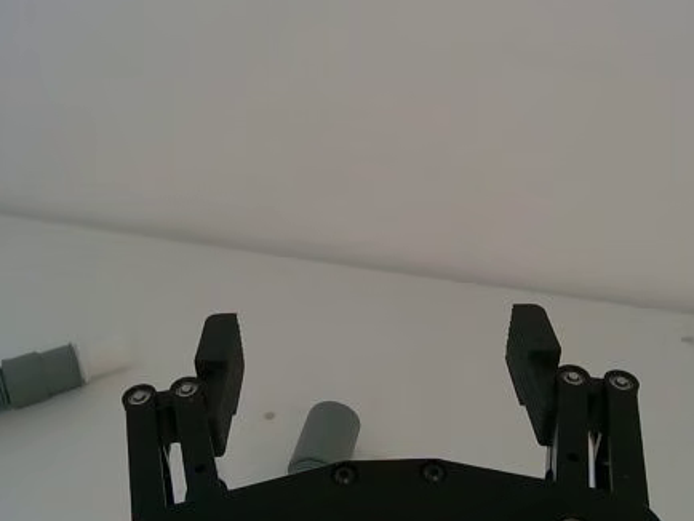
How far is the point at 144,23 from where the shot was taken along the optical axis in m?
0.429

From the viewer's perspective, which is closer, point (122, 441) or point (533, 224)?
point (122, 441)

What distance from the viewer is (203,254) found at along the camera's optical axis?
48.0 cm

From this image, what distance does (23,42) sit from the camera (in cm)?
46.1

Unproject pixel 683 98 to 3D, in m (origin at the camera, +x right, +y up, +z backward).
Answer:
(0.194, 0.094, -0.357)

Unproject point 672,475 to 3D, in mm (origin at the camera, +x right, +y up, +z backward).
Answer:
(162, -107, -309)

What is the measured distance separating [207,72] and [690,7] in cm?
30.0

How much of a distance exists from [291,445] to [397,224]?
0.189 metres

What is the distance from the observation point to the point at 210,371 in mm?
157

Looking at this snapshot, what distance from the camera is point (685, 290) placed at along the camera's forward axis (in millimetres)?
416

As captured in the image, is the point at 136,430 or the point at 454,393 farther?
the point at 454,393

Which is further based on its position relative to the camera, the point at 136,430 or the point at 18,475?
the point at 18,475

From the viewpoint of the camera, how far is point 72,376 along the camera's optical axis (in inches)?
13.60

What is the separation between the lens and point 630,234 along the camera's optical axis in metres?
0.405

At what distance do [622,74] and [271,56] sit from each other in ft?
0.719

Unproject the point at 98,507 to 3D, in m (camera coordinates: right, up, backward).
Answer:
(-0.113, -0.113, -0.286)

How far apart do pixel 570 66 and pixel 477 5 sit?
0.214 feet

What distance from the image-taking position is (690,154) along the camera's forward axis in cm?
37.0

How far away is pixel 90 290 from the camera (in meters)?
0.435

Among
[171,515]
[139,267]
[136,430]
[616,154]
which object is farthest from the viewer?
[139,267]

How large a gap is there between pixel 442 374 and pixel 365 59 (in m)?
0.202

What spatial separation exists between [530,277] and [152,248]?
28.5cm

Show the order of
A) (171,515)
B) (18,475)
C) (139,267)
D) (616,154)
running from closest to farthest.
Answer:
(171,515) → (18,475) → (616,154) → (139,267)
